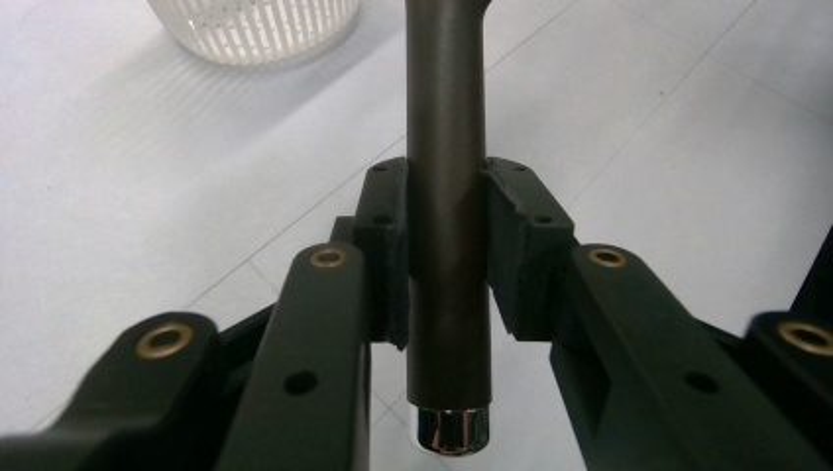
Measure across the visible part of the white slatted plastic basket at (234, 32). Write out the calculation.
Real size ≈ 9.0 cm
Edges: (171, 32), (336, 32)
Apparent size = 336 - 171 = 165 px
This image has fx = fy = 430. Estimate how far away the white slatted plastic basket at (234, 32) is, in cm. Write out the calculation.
Depth = focal length · real size / apparent size = 430 · 9.0 / 165 = 23.5 cm
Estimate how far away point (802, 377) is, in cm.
5.3
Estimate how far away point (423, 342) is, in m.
0.099
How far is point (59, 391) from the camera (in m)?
0.166
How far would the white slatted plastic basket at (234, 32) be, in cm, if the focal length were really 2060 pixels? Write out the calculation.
Depth = focal length · real size / apparent size = 2060 · 9.0 / 165 = 112.4 cm
